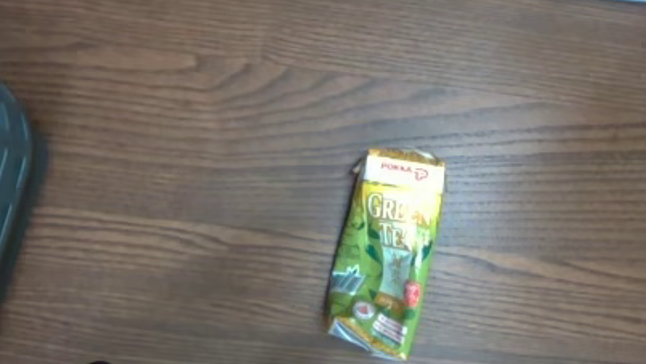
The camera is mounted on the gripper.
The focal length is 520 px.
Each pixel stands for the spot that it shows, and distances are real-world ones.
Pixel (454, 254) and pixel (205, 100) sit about 21.5cm from each other.
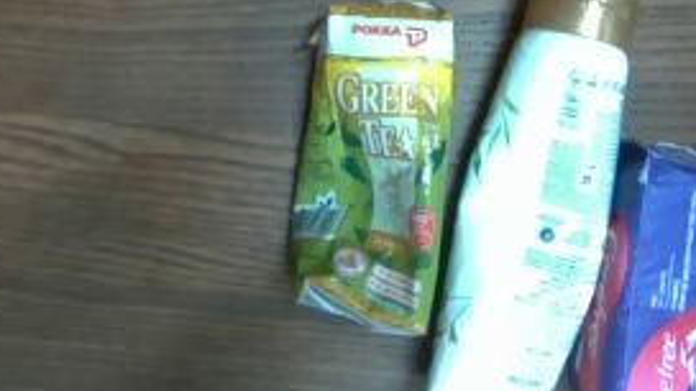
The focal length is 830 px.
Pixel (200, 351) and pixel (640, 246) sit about 19.6cm from each other.
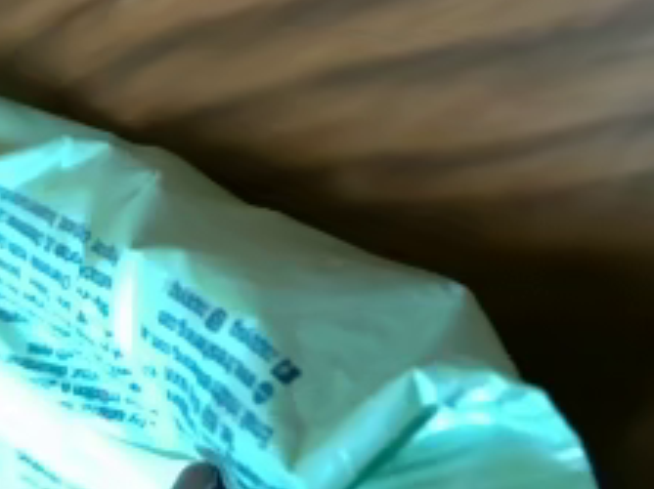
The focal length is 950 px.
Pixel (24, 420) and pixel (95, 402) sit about 1.6cm from each other.
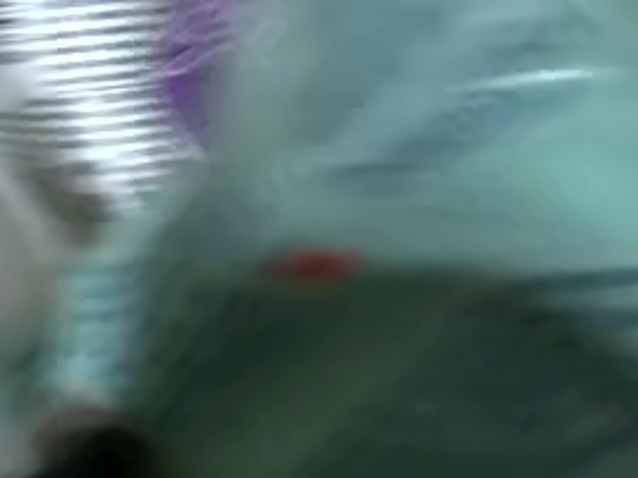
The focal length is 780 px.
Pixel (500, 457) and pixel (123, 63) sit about 6.9cm from each other.
